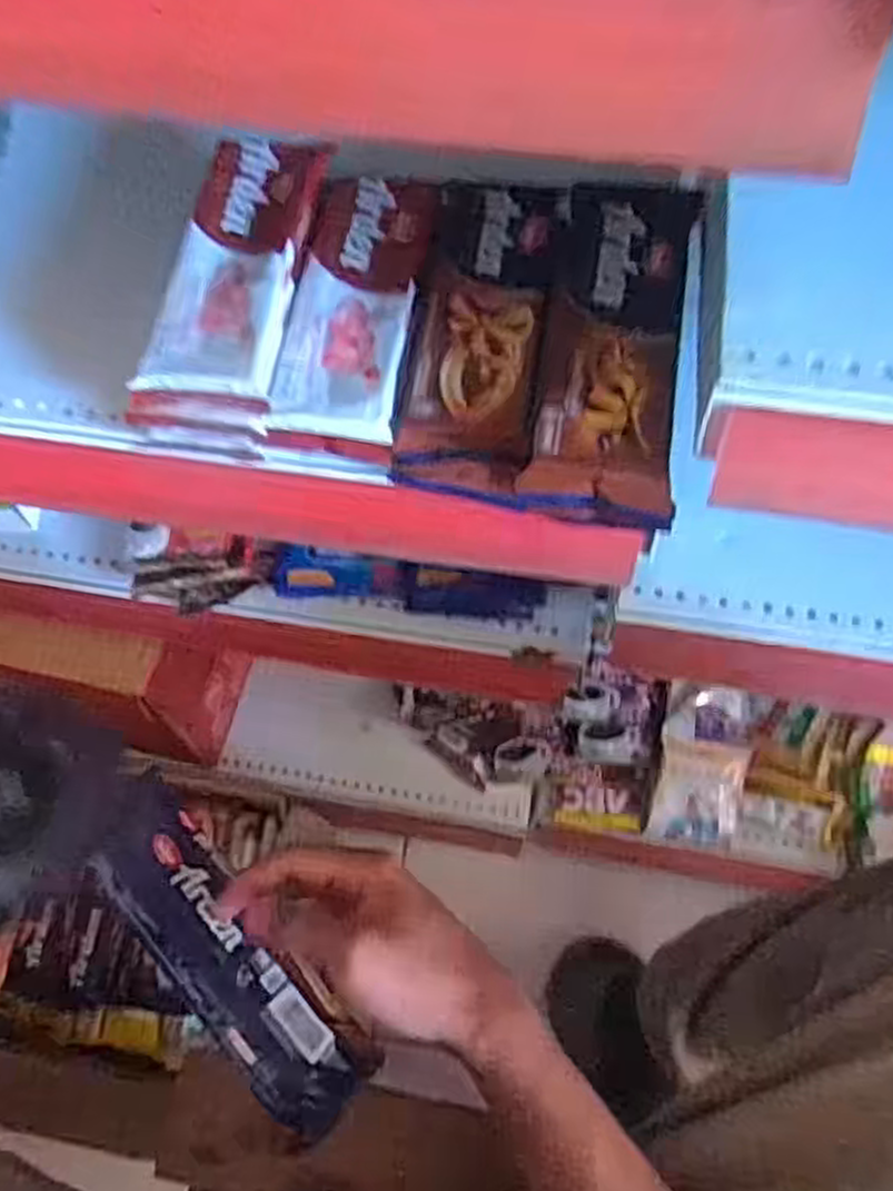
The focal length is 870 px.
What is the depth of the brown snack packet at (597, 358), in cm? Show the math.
Opposite edges: (620, 187), (592, 520)
Real size ~ 15.3 cm
Size in the image = sqrt((620 - 592)**2 + (520 - 187)**2) = 334 px
Depth = focal length * real size / size in the image = 870 * 15.3 / 334 = 39.9 cm
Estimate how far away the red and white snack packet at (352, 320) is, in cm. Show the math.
Opposite edges: (375, 177), (323, 454)
Real size ~ 13.9 cm
Size in the image = sqrt((375 - 323)**2 + (454 - 177)**2) = 282 px
Depth = focal length * real size / size in the image = 870 * 13.9 / 282 = 42.9 cm
